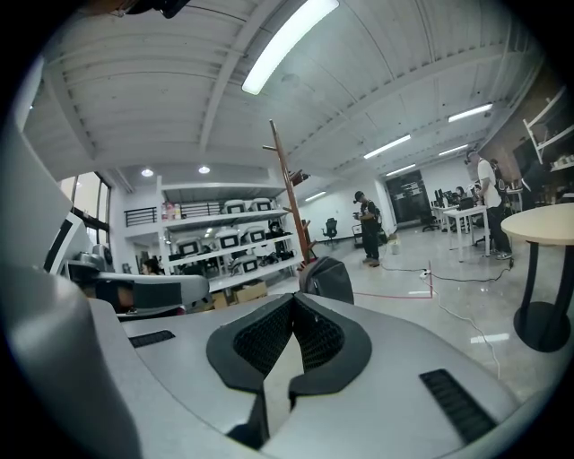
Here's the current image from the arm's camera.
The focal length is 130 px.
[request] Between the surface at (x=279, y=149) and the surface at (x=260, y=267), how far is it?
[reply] 1.77 m
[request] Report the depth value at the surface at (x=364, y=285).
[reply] 1.89 m
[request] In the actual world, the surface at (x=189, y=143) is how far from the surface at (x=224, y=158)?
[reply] 0.68 m
